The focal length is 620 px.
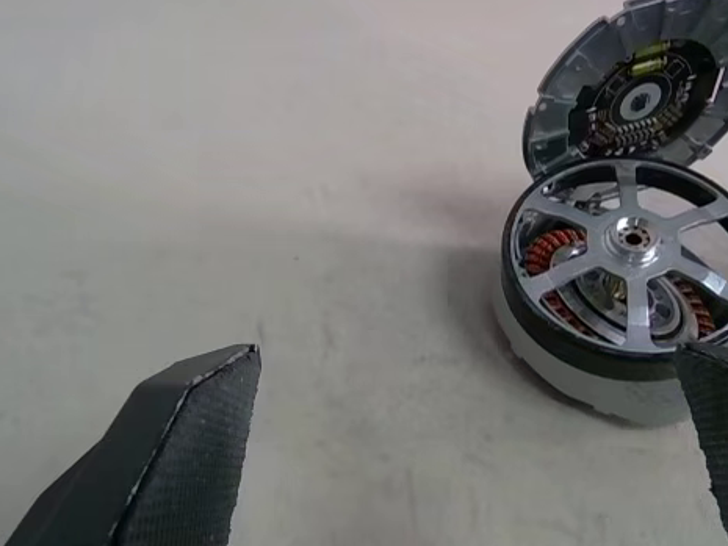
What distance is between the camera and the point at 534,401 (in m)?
0.22

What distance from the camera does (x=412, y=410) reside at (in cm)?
20.5

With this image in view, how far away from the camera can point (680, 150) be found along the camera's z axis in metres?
0.22

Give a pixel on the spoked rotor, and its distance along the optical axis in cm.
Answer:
[634,251], 19.0 cm

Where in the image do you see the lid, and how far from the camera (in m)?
(650, 71), 0.196 m

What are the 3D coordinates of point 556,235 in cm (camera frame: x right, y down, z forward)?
(6.7, -1.3, 21.3)

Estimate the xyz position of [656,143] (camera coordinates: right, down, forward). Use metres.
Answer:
(0.103, -0.046, 0.213)

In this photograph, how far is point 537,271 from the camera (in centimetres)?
20.1

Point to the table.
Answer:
[213,133]

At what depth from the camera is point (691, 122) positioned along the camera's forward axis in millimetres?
207

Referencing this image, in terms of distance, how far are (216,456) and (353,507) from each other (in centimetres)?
10.7

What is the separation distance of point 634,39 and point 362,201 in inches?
5.00

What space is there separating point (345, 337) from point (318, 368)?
17mm

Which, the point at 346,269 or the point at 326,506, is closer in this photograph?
the point at 326,506

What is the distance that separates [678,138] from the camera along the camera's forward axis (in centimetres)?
21.2

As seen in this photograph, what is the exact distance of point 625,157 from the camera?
215 millimetres

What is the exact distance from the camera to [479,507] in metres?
0.18

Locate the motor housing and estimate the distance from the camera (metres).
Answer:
(587, 368), 0.186 metres

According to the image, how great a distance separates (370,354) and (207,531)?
0.14m
